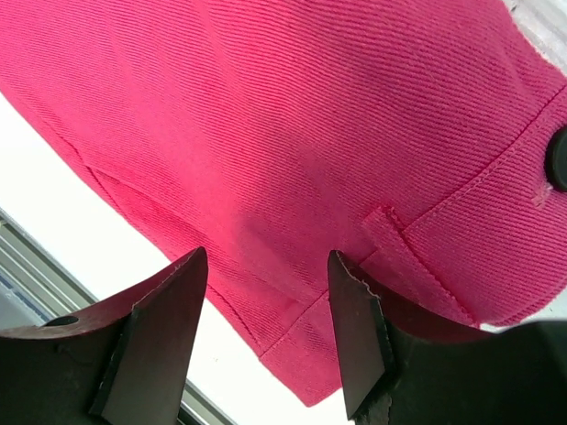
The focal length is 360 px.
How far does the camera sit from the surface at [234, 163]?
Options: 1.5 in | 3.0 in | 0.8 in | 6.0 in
6.0 in
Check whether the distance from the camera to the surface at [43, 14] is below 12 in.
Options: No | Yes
Yes
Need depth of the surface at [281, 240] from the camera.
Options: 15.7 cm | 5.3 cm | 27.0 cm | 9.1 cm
15.7 cm
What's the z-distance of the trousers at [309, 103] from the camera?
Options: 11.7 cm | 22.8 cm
11.7 cm
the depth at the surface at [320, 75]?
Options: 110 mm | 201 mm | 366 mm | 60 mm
110 mm
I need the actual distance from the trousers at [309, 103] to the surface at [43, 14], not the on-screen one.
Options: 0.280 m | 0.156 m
0.156 m
